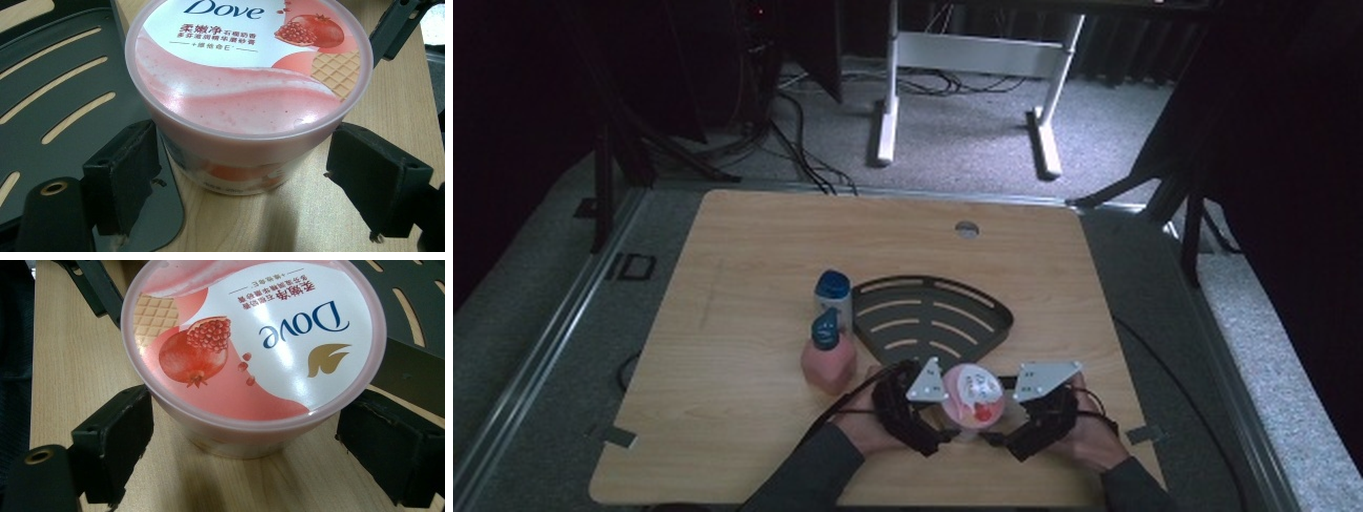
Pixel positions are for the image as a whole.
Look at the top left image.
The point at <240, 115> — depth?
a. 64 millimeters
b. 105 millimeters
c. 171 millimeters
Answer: a
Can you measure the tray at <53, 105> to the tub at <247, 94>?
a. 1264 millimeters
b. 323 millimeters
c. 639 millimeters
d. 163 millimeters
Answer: d
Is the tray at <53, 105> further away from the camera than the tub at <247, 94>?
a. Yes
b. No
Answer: a
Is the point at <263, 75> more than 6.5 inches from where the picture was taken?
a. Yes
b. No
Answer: b
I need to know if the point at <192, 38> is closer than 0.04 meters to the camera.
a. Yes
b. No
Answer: b
